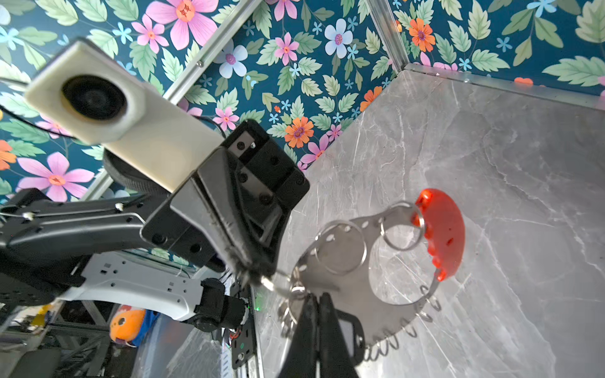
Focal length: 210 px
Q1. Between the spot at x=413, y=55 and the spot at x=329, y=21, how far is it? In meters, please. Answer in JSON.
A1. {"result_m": 0.263}

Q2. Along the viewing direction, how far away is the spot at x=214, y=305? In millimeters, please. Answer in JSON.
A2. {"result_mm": 455}

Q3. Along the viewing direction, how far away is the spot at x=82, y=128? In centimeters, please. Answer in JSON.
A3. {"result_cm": 10.1}

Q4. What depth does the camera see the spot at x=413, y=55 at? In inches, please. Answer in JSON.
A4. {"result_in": 24.7}

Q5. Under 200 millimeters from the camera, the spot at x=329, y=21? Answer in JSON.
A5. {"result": false}

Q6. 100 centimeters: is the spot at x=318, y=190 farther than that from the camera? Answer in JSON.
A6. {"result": false}

